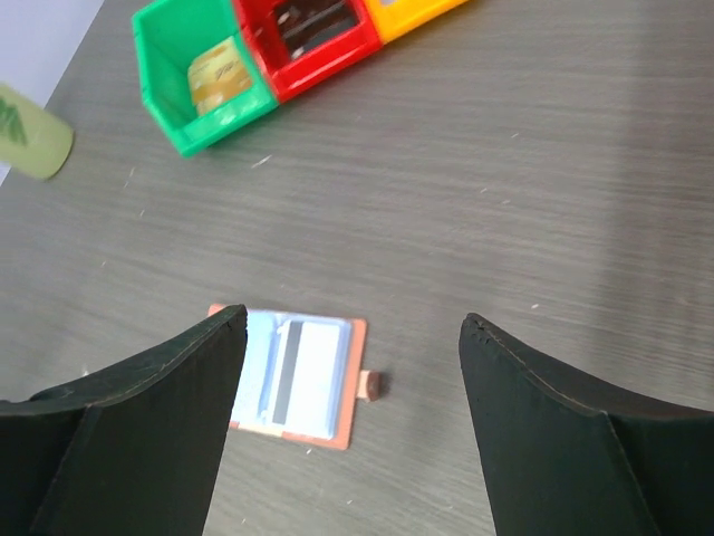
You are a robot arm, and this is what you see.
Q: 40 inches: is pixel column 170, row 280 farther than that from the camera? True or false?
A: false
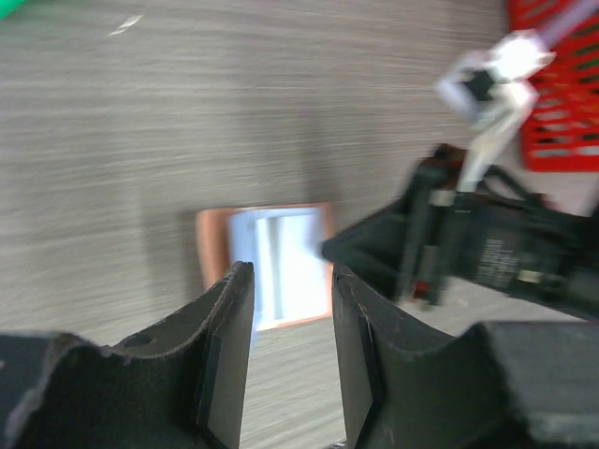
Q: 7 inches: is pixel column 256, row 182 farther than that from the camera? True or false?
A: true
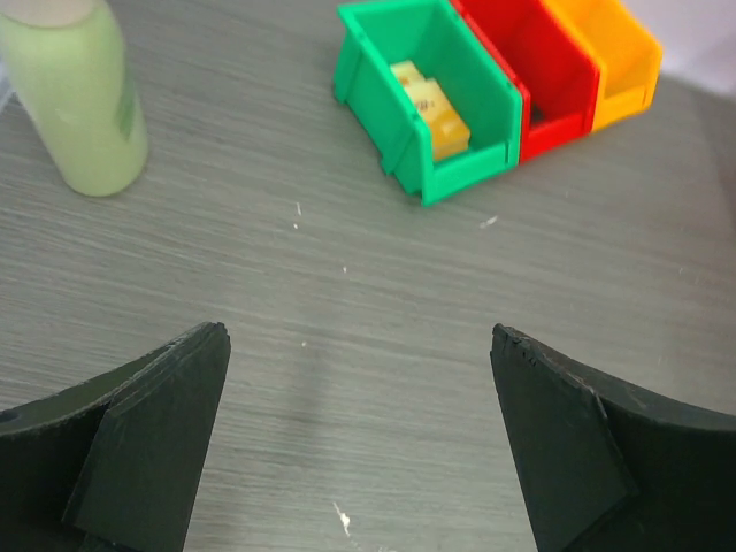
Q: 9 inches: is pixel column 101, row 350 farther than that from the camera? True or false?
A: true
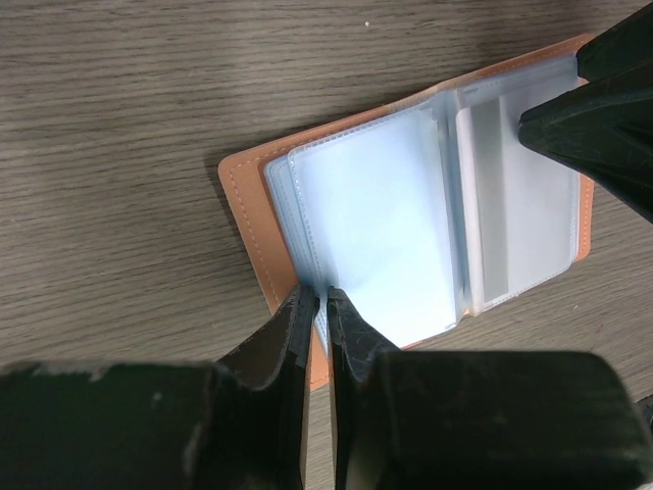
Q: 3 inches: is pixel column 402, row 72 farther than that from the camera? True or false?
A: true
